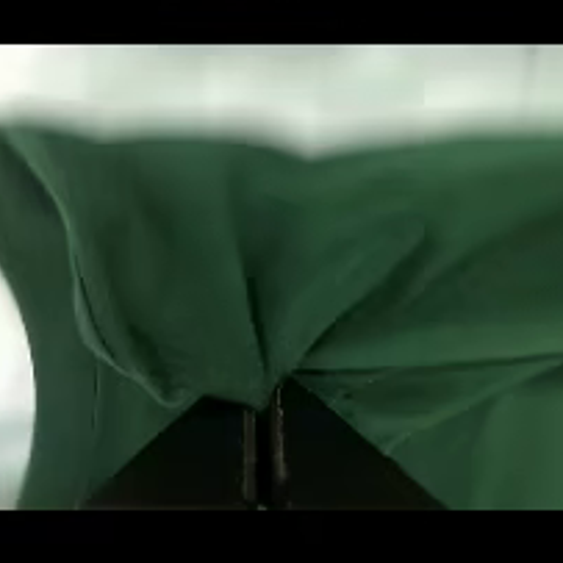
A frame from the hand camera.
How far into the scene is the spot at (367, 73), counting from the camera? No need to be exact. Reply in plain English. Its depth is about 9 inches.
Estimate the distance between the camera and the spot at (370, 112). No need to be exact. Reply in plain English. It's 9 inches away.
Range to the spot at (373, 120)? No need to be exact. Reply in plain English. That's 10 inches.
Say the depth of the spot at (34, 104). No need to be exact. Reply in plain English. It's roughly 8 inches from the lens.
How far off is the spot at (275, 126) from whoever took this picture? No need to be exact. Reply in plain English. The spot at (275, 126) sits about 9 inches away.
How far does the spot at (23, 348) lie from the point of view of this shot? No need to be exact. Reply in plain English. 10 inches from the camera.
How far from the camera would you say the spot at (472, 67) is? No need to be exact. Reply in plain English. I'd say 10 inches.
